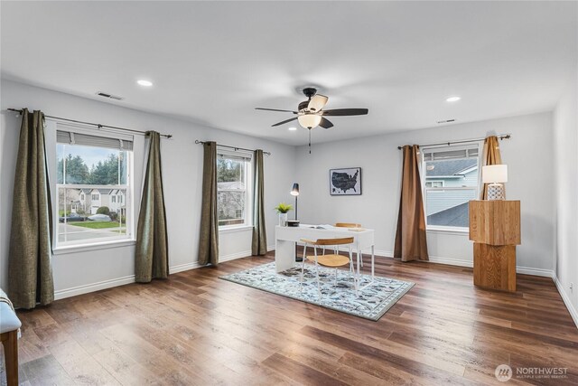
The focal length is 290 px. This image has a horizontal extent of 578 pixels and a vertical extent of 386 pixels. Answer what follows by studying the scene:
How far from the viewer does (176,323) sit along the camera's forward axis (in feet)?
9.55

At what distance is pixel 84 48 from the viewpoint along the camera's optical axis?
2.50 metres

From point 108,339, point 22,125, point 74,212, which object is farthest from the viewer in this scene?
point 74,212

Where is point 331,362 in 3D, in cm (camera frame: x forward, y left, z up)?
(222, -33, -128)

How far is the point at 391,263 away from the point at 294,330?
10.4 ft

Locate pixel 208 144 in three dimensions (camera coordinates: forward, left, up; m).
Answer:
(5.22, 1.44, 0.87)

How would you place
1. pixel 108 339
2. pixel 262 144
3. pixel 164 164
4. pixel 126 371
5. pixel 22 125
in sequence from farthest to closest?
pixel 262 144 > pixel 164 164 > pixel 22 125 > pixel 108 339 > pixel 126 371

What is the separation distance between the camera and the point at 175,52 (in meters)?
2.59

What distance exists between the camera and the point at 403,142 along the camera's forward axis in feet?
18.9

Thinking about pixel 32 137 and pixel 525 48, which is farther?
pixel 32 137

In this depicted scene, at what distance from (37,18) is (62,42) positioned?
1.11 ft

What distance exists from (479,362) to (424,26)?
100 inches

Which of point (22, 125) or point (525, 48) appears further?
point (22, 125)

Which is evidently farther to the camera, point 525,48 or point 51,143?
point 51,143

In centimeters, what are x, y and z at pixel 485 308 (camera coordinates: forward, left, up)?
(323, -217, -128)

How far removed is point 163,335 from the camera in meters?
2.65

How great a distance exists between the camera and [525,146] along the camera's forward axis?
462 centimetres

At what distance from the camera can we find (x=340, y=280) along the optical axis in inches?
167

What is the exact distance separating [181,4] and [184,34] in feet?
1.23

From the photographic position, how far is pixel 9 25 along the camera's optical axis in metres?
2.16

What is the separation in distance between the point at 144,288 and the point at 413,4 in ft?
14.1

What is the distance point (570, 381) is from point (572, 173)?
2117 millimetres

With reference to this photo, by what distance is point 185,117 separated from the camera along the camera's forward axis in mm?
4668
